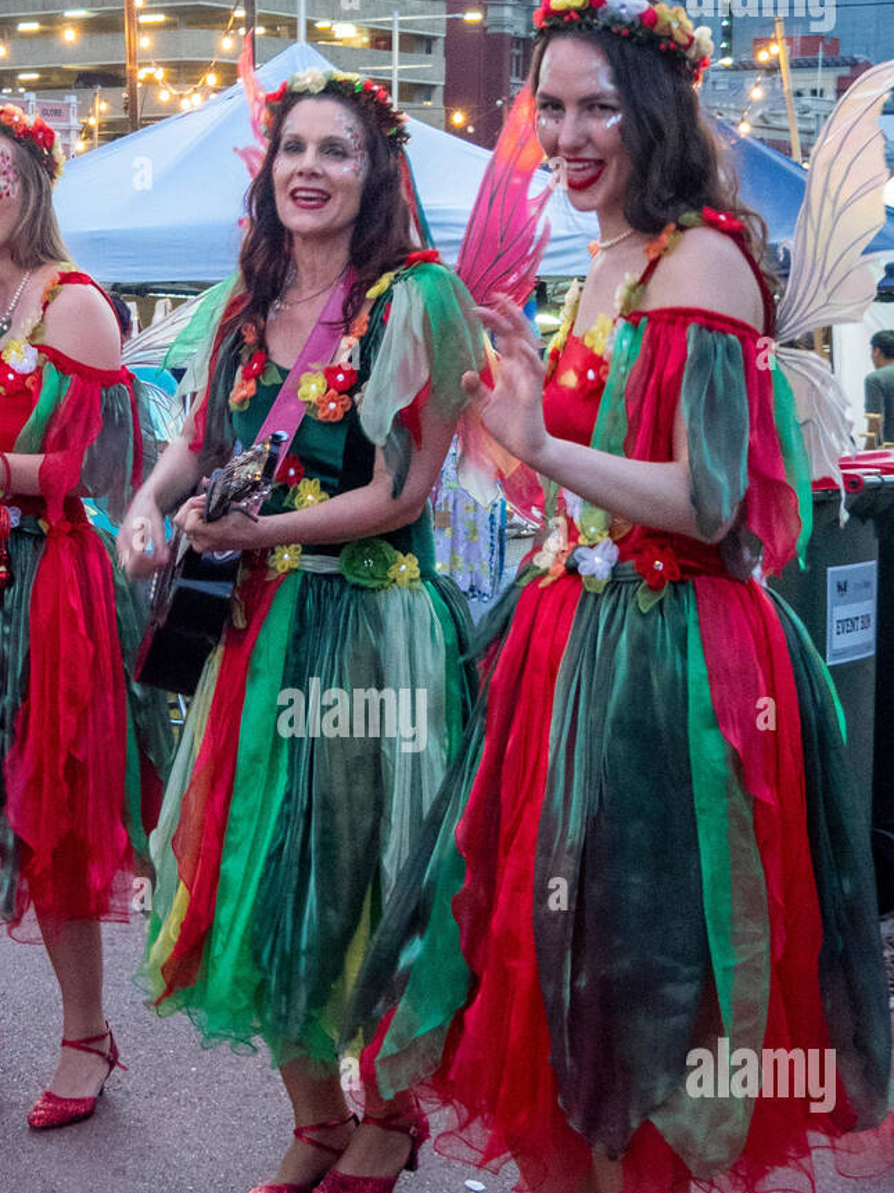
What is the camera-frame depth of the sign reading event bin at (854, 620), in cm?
562.5
